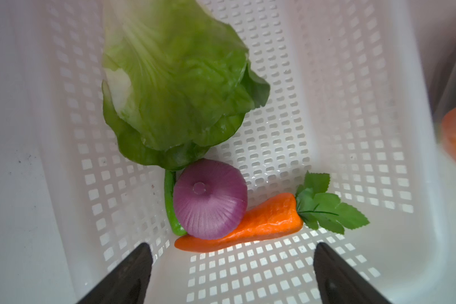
The orange carrot located at column 273, row 220 is located 0.11 metres from the end effector's fingertips.
Lining the jaws up with the white basket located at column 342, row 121 requires a translation of 0.12 metres to the right and 0.02 metres up.
Horizontally, the onion is offset from the gripper to the left.
Depth-wise, along the approach, the onion lies in front of the fingers by 0.08 metres.
